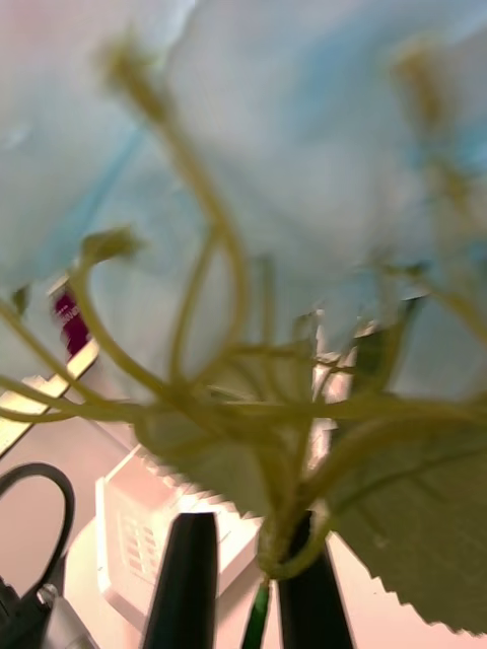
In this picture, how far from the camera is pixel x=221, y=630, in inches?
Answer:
17.4 inches.
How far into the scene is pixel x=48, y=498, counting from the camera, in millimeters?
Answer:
2186 millimeters.
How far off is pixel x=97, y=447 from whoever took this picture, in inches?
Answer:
86.4 inches.
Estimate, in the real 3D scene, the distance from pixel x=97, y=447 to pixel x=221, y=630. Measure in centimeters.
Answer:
193.9 centimeters.
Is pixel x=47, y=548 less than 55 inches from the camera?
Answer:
No.
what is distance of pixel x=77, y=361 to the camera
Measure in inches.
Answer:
73.9 inches.
